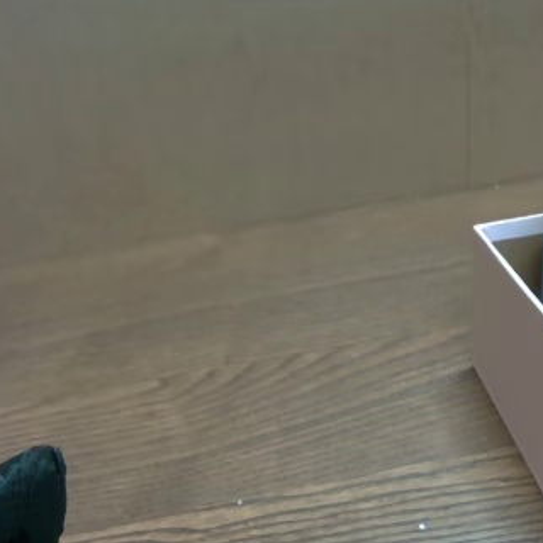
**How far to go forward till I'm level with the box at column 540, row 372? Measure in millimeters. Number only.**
132

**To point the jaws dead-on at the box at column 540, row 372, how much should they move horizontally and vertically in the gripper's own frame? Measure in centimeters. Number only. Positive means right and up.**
(+9.0, -7.3)

